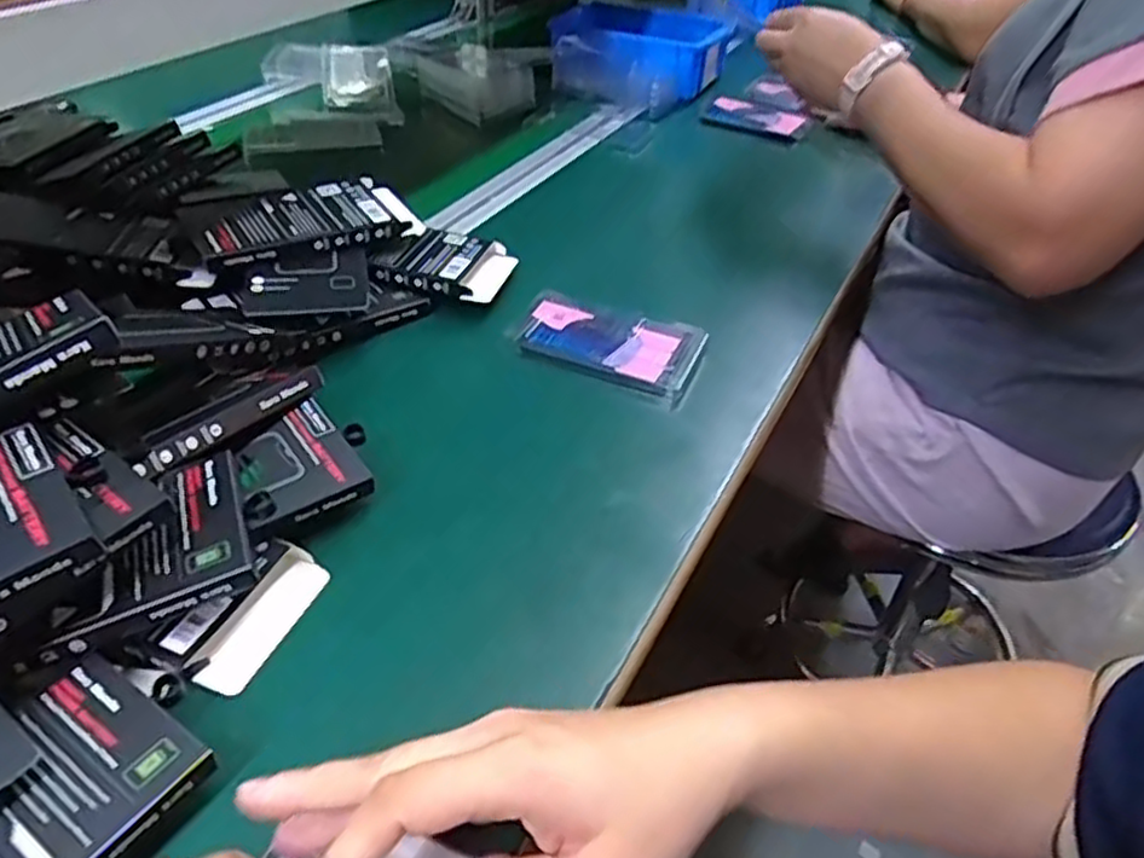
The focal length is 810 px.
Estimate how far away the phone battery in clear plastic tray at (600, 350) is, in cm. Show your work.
Edges: (529, 308), (694, 371)
Real size ≈ 12.2 cm
Size in the image = √((694 − 529)² + (371 − 308)²) = 177 px
Depth = focal length × real size ÷ size in the image = 810 × 12.2 ÷ 177 = 55.8 cm
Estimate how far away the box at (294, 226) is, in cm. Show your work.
Edges: (193, 245), (410, 208)
Real size ≈ 15.8 cm
Size in the image = √((410 − 193)² + (245 − 208)²) = 220 px
Depth = focal length × real size ÷ size in the image = 810 × 15.8 ÷ 220 = 58.2 cm
